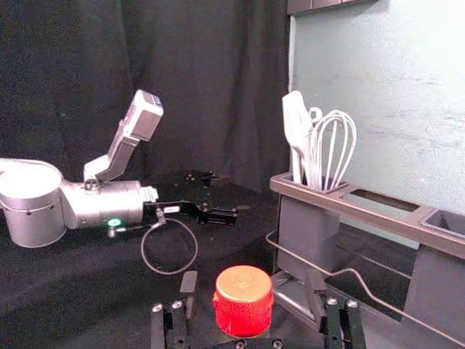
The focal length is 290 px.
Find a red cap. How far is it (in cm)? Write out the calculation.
Location: (243, 298)
Opposite edges: (213, 301), (273, 301)
Size in pixels = 273 - 213 = 60 px
Physical size ≈ 3.0 cm
Depth = focal length * physical size / size in pixels = 290 * 3.0 / 60 = 14.5 cm
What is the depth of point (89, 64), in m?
0.670
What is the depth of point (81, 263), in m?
0.440
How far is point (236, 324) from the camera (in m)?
0.138
